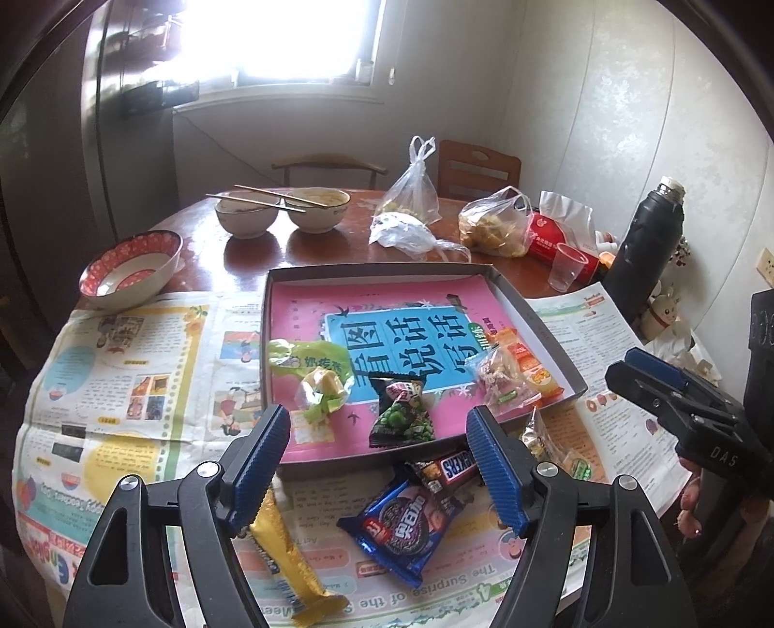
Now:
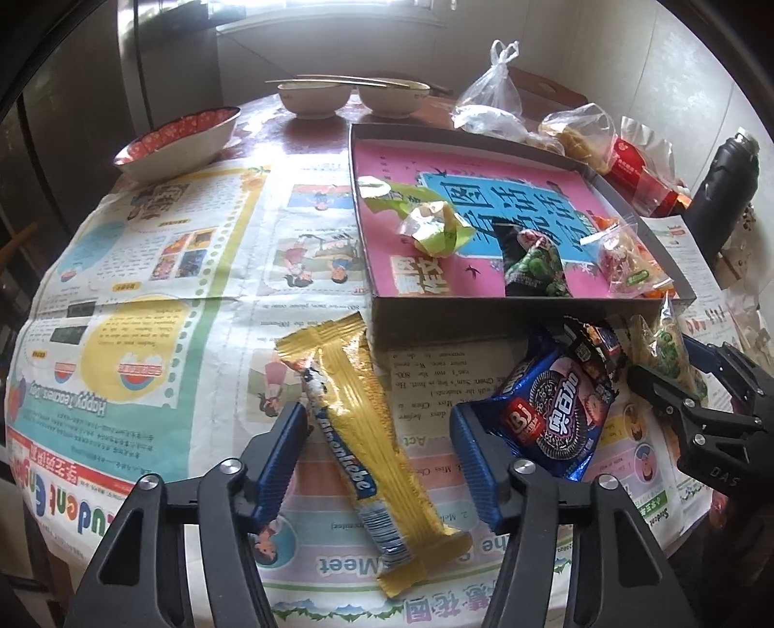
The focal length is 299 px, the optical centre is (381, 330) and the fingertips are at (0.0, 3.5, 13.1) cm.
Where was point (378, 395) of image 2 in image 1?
[277, 519]
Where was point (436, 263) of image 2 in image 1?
[325, 414]
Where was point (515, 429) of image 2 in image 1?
[371, 535]
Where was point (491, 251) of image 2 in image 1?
[371, 396]
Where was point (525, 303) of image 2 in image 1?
[378, 455]
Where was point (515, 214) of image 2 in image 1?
[403, 348]
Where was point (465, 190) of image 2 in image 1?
[361, 329]
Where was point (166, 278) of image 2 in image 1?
[138, 418]
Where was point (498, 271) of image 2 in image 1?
[375, 414]
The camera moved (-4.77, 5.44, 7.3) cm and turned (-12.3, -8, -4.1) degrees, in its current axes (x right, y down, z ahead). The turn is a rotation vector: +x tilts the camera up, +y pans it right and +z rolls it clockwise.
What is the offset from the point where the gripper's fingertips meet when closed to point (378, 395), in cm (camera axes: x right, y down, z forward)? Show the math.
In image 1: (277, 519)
Lens distortion: too large to triangulate
Depth by eye: about 10.8 cm
Right of the camera = (x - centre x) * depth / focal length = (378 - 381) * 10.8 / 299 = -0.1 cm
Down from the camera = (y - centre y) * depth / focal length = (395 - 330) * 10.8 / 299 = 2.3 cm
Offset = (right, down, depth) - fingertips = (-0.1, 2.3, 10.8) - (0.0, 3.5, 13.1) = (-0.1, -1.2, -2.3) cm
Between the fingers? maybe
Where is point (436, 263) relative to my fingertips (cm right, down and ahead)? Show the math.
In image 1: (325, 414)
Lens distortion: too large to triangulate
Depth by eye: about 17.4 cm
Right of the camera: about 3.3 cm
Down from the camera: about -4.1 cm
Offset = (right, down, depth) - fingertips = (3.3, -4.1, 17.4) - (0.0, 3.5, 13.1) = (3.3, -7.6, 4.3) cm
Between the fingers? no
